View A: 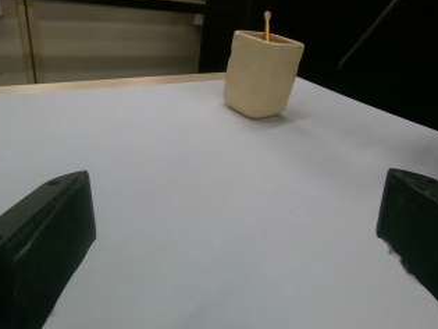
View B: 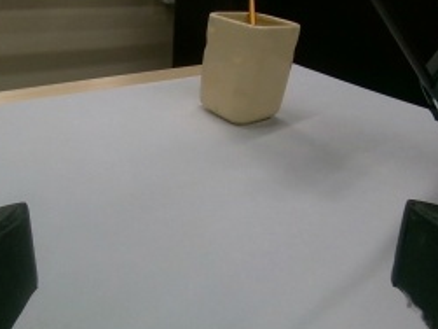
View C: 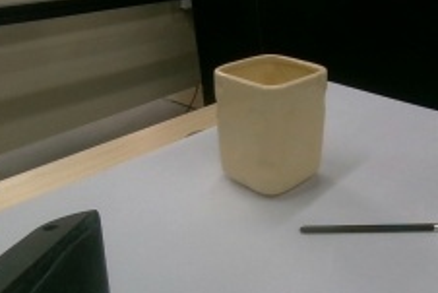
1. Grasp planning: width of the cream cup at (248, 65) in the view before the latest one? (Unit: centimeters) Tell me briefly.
I'd estimate 9.5 centimeters.
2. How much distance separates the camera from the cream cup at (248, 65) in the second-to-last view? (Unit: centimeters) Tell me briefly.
Its depth is about 39.7 centimeters.
